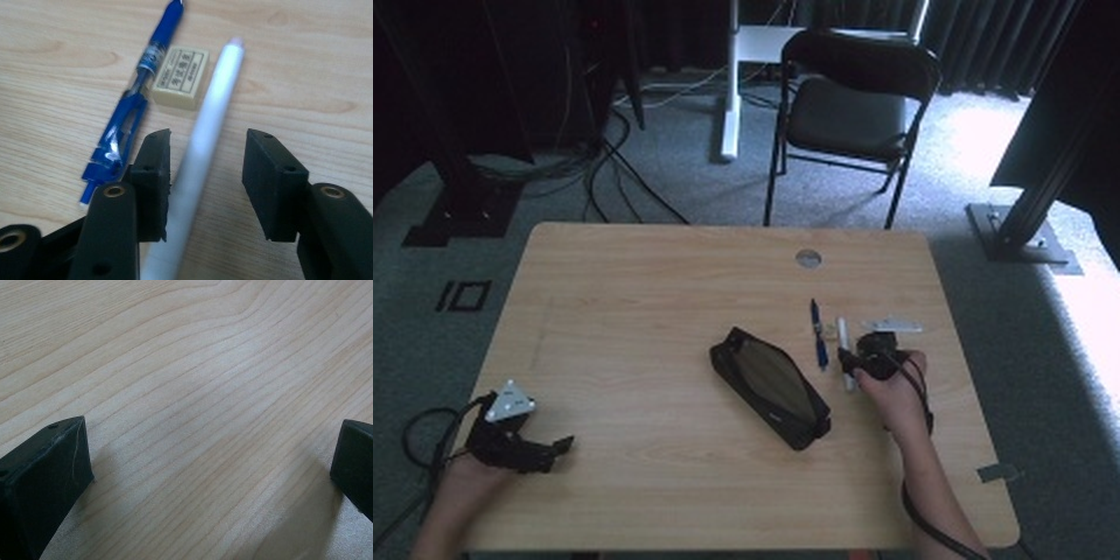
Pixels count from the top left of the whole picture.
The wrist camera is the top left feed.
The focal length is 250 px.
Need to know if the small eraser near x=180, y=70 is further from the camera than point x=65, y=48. no
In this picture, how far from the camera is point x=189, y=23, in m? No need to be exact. approx. 0.16 m
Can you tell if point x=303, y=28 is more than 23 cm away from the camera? no
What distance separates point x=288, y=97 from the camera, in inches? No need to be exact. approx. 5 in
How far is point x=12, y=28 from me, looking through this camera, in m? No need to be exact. approx. 0.17 m
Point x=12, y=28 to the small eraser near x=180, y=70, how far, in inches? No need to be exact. approx. 5 in
